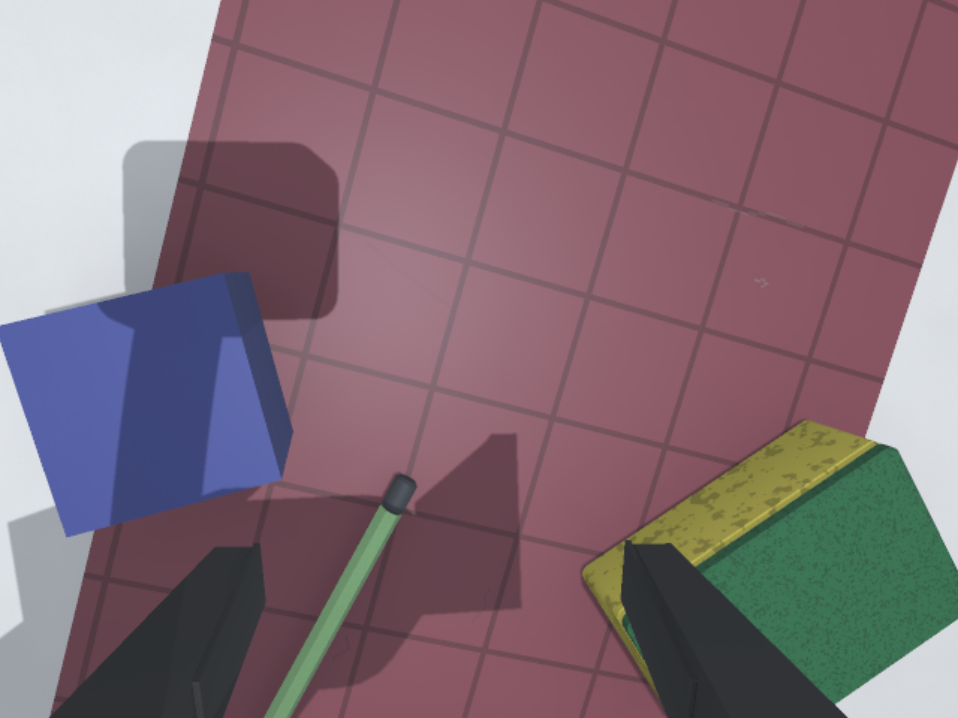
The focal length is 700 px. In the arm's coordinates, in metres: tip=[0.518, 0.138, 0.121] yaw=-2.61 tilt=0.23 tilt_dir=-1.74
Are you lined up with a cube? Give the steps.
Cube: at (150, 400)
Spot straight below the gripper: (397, 445)
Error right in the picture ~ -0.061 m
Error up in the picture ~ 0.027 m
Picture right, in the arm's axes = (cos(yaw), sin(yaw)) = (cos(-2.61), sin(-2.61)) = (-0.862, -0.507)
Picture up, in the arm's axes = (-sin(yaw), cos(yaw)) = (0.507, -0.862)
Move = error right * picture right + error up * picture up = -0.061 * (-0.862, -0.507) + 0.027 * (0.507, -0.862) = (0.066, 0.008) m
Target = tip + move = (0.518, 0.138) + (0.066, 0.008) = (0.584, 0.146) m
Distance to move = sqrt(0.066**2 + 0.008**2) = 0.066 m
Lined up (within 0.02 m)? 0.066 >= 0.02, so no
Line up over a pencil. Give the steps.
Pencil: at (343, 597)
Spot straight below the gripper: (397, 445)
Error right in the picture ~ -0.019 m
Error up in the picture ~ -0.046 m
Picture right, in the arm's axes = (cos(yaw), sin(yaw)) = (cos(-2.61), sin(-2.61)) = (-0.862, -0.507)
Picture up, in the arm's axes = (-sin(yaw), cos(yaw)) = (0.507, -0.862)
Move = error right * picture right + error up * picture up = -0.019 * (-0.862, -0.507) + (-0.046) * (0.507, -0.862) = (-0.007, 0.049) m
Target = tip + move = (0.518, 0.138) + (-0.007, 0.049) = (0.511, 0.187) m
Distance to move = sqrt((-0.007)**2 + 0.049**2) = 0.049 m
Lined up to begin with (within 0.02 m)? 0.049 >= 0.02, so no
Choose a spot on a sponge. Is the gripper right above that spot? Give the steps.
Sponge: at (812, 555)
Spot straight below the gripper: (397, 445)
Error right in the picture ~ 0.116 m
Error up in the picture ~ -0.028 m
Picture right, in the arm's axes = (cos(yaw), sin(yaw)) = (cos(-2.61), sin(-2.61)) = (-0.862, -0.507)
Picture up, in the arm's axes = (-sin(yaw), cos(yaw)) = (0.507, -0.862)
Move = error right * picture right + error up * picture up = 0.116 * (-0.862, -0.507) + (-0.028) * (0.507, -0.862) = (-0.114, -0.035) m
Target = tip + move = (0.518, 0.138) + (-0.114, -0.035) = (0.404, 0.103) m
Distance to move = sqrt((-0.114)**2 + (-0.035)**2) = 0.119 m
Lined up (within 0.02 m)? 0.119 >= 0.02, so no
